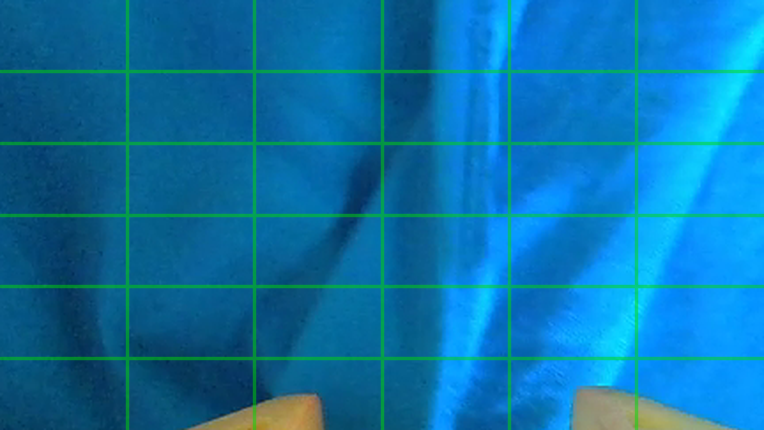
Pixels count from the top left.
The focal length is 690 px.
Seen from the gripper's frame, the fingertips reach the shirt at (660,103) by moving 3.3 cm right, 3.6 cm up and 3.0 cm forward.
